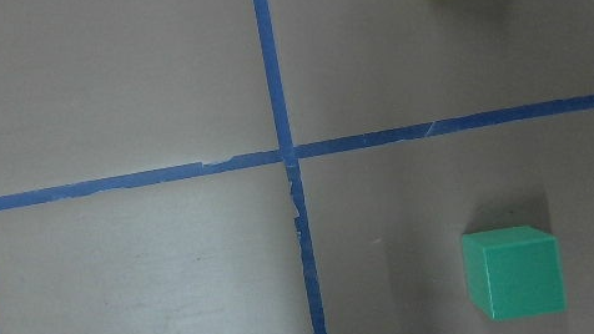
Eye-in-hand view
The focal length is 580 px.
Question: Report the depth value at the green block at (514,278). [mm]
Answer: 368 mm

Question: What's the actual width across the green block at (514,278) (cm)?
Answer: 6.3 cm

